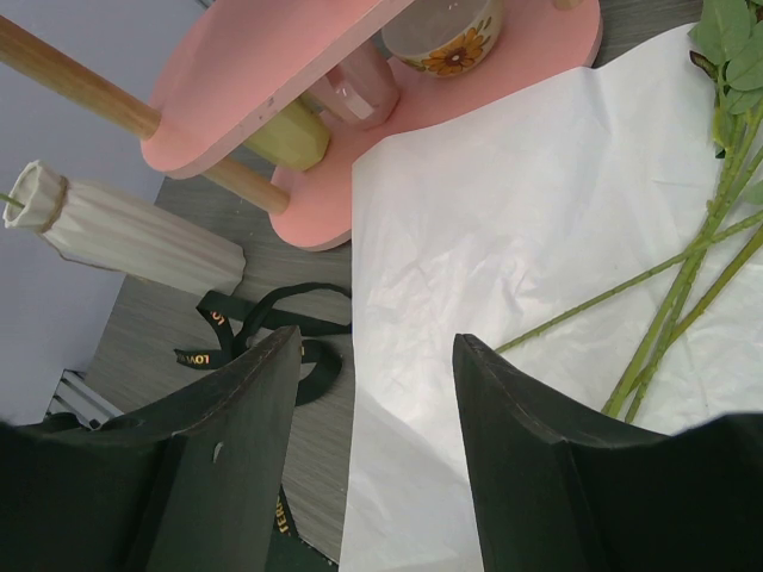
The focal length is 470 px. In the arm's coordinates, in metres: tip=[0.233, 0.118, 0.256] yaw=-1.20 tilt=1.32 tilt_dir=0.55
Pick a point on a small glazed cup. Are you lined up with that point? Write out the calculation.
Small glazed cup: pixel (441, 38)
Where the gripper would land if lowered straight down: (565, 417)
Offset right in the picture ≈ -0.036 m
Offset up in the picture ≈ 0.302 m
Picture right, in the arm's axes = (cos(yaw), sin(yaw)) = (cos(-1.20), sin(-1.20)) = (0.362, -0.932)
Picture up, in the arm's axes = (-sin(yaw), cos(yaw)) = (0.932, 0.362)
Move = offset right × picture right + offset up × picture up = -0.036 × (0.362, -0.932) + 0.302 × (0.932, 0.362) = (0.268, 0.143) m
New position = tip + move = (0.233, 0.118) + (0.268, 0.143) = (0.501, 0.261) m
Distance to move = √(0.268² + 0.143²) = 0.304 m
Lined up (within 0.02 m)? 0.304 ≥ 0.02, so no
